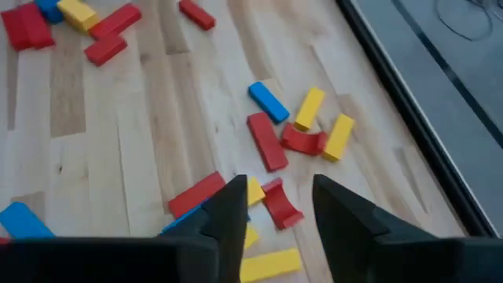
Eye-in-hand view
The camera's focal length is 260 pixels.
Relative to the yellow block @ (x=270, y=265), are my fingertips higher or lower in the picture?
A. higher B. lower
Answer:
A. higher
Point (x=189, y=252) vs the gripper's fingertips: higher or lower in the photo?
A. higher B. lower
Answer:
B. lower
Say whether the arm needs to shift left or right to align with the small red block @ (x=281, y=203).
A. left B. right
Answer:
B. right
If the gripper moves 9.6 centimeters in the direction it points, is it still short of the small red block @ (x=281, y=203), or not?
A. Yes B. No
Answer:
A. Yes
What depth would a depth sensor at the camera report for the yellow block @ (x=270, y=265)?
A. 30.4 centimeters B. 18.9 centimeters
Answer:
A. 30.4 centimeters
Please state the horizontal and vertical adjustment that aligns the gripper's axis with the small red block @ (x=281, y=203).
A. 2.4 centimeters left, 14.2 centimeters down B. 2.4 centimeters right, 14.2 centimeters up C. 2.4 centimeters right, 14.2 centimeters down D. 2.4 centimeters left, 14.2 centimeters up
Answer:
C. 2.4 centimeters right, 14.2 centimeters down
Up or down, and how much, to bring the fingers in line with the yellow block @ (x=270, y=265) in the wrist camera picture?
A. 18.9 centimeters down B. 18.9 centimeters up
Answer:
A. 18.9 centimeters down
